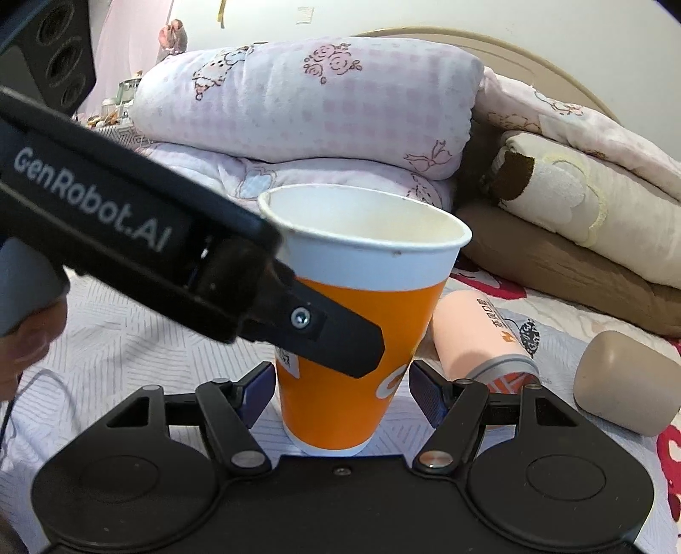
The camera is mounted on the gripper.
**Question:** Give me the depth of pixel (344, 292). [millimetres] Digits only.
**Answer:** 88

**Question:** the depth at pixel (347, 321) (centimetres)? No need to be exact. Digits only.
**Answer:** 8

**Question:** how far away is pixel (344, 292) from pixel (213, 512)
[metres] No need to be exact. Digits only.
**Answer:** 0.06

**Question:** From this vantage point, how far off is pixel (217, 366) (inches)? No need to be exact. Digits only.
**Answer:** 9

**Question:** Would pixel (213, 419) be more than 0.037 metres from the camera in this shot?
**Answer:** yes

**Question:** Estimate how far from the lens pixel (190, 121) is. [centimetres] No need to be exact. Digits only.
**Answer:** 43

